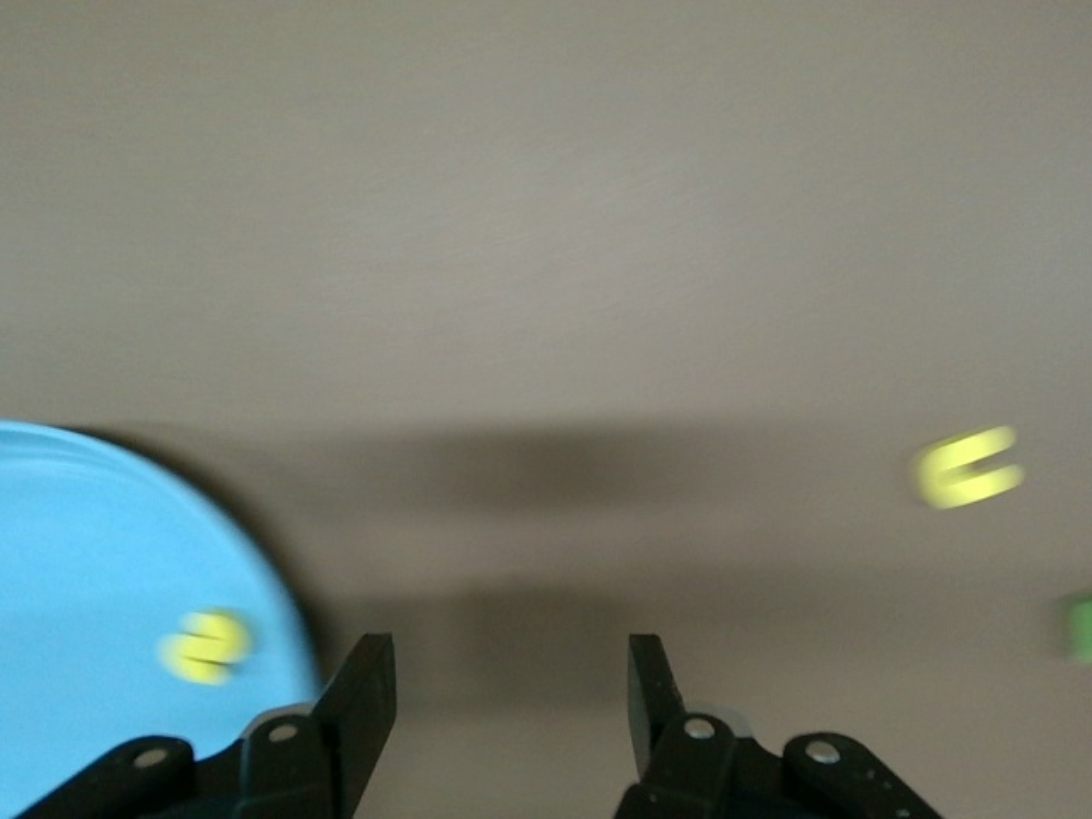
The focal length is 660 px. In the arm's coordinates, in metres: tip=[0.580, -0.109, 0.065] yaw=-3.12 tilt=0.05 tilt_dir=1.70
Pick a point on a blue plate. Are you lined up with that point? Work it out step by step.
Blue plate: at (149, 621)
Spot straight below the gripper: (521, 562)
Error right in the image ≈ -0.130 m
Error up in the image ≈ -0.015 m
Image right, in the arm's axes = (cos(yaw), sin(yaw)) = (cos(-3.12), sin(-3.12)) = (-1.000, -0.022)
Image up, in the arm's axes = (-sin(yaw), cos(yaw)) = (0.022, -1.000)
Move = error right · image right + error up · image up = -0.130 · (-1.000, -0.022) + (-0.015) · (0.022, -1.000) = (0.130, 0.018) m
Target = tip + move = (0.580, -0.109) + (0.130, 0.018) = (0.710, -0.091) m
Length of the move = √(0.130² + 0.018²) = 0.131 m
Lined up (within 0.02 m)? 0.131 ≥ 0.02, so no
